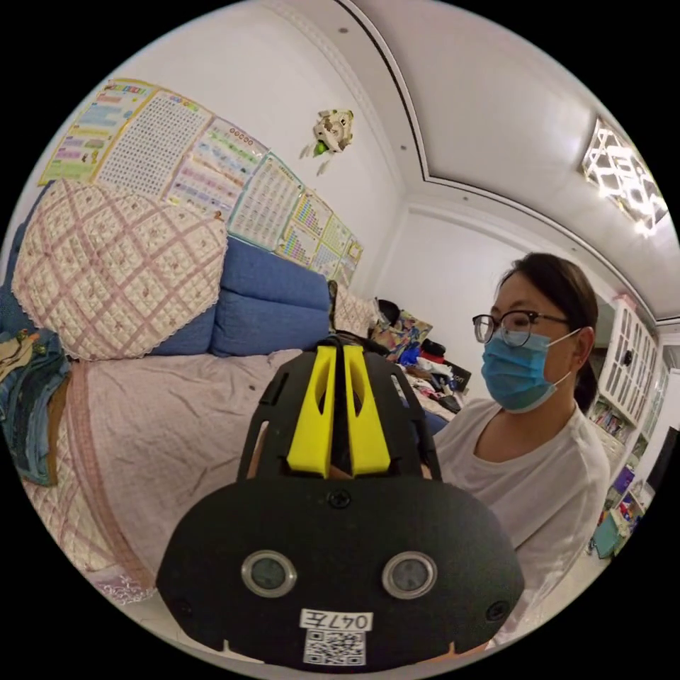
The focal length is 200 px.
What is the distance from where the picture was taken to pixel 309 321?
5.345 ft

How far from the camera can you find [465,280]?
9.408ft

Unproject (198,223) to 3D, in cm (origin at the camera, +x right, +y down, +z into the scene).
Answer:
(-70.4, -58.5, 70.2)

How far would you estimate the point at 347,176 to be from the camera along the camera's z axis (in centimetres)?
181.7

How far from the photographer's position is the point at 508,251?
8.266 ft

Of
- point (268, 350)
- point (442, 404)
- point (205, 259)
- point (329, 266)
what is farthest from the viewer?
point (329, 266)

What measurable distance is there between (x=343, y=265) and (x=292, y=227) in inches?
42.30

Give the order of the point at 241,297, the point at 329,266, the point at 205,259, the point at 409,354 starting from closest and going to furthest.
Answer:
1. the point at 205,259
2. the point at 241,297
3. the point at 329,266
4. the point at 409,354

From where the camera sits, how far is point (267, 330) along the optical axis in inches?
47.73

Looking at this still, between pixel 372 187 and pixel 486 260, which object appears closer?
pixel 372 187

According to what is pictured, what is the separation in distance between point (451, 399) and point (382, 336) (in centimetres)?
127.4

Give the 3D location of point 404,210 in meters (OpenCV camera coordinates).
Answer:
(1.127, -2.539, 3.176)

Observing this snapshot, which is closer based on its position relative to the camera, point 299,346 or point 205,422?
point 205,422

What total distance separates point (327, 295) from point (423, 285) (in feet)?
6.716

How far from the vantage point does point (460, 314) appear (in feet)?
9.625

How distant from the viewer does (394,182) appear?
260.4 centimetres

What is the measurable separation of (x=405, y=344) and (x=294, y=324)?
1.915 metres

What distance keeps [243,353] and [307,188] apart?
1.593 meters

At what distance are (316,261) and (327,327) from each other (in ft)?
2.650

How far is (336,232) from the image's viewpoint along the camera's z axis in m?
2.169

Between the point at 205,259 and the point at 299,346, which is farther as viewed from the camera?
the point at 299,346

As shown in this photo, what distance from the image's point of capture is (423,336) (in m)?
2.930

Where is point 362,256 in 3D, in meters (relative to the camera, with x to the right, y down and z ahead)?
(0.273, -1.337, 2.869)
